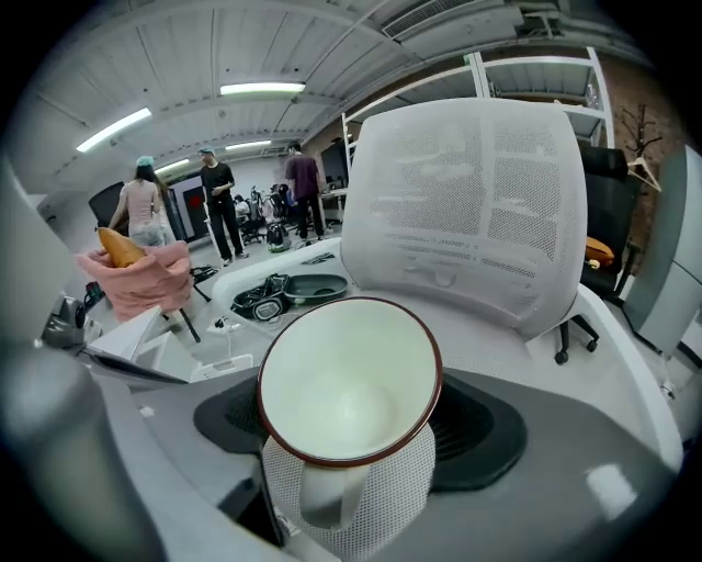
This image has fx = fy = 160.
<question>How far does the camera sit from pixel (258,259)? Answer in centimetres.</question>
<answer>Approx. 214.3 centimetres</answer>
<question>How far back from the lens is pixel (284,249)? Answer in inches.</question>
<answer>Approx. 91.3 inches</answer>
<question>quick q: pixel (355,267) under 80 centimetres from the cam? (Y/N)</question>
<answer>Y</answer>
